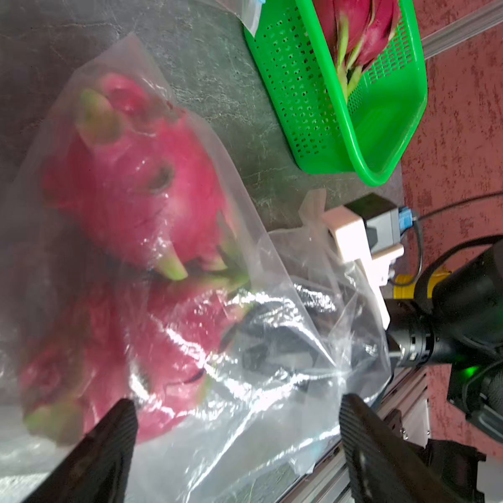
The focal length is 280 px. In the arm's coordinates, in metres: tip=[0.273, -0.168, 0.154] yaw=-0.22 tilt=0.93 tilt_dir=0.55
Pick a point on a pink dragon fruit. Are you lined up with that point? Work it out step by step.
Pink dragon fruit: pixel (159, 172)
Going straight down, the gripper lands at: (97, 346)
Error right in the image ≈ -0.014 m (measured in the arm's xy plane; from this camera angle, the point appears right of the landing spot)
Error up in the image ≈ 0.084 m
Image right, in the arm's axes = (cos(yaw), sin(yaw)) = (cos(-0.22), sin(-0.22)) = (0.976, -0.218)
Image up, in the arm's axes = (-sin(yaw), cos(yaw)) = (0.218, 0.976)
Move = error right × image right + error up × image up = -0.014 × (0.976, -0.218) + 0.084 × (0.218, 0.976) = (0.005, 0.085) m
Target = tip + move = (0.273, -0.168) + (0.005, 0.085) = (0.278, -0.083) m
Length of the move = √(0.005² + 0.085²) = 0.085 m
Lined up (within 0.02 m)? 0.085 ≥ 0.02, so no
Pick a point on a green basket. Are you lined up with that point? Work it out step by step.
Green basket: pixel (343, 137)
Going straight down, the gripper lands at: (97, 346)
Error right in the image ≈ 0.195 m
Error up in the image ≈ 0.179 m
Image right, in the arm's axes = (cos(yaw), sin(yaw)) = (cos(-0.22), sin(-0.22)) = (0.976, -0.218)
Image up, in the arm's axes = (-sin(yaw), cos(yaw)) = (0.218, 0.976)
Move = error right × image right + error up × image up = 0.195 × (0.976, -0.218) + 0.179 × (0.218, 0.976) = (0.229, 0.132) m
Target = tip + move = (0.273, -0.168) + (0.229, 0.132) = (0.502, -0.036) m
Length of the move = √(0.229² + 0.132²) = 0.264 m
Lined up (within 0.02 m)? 0.264 ≥ 0.02, so no
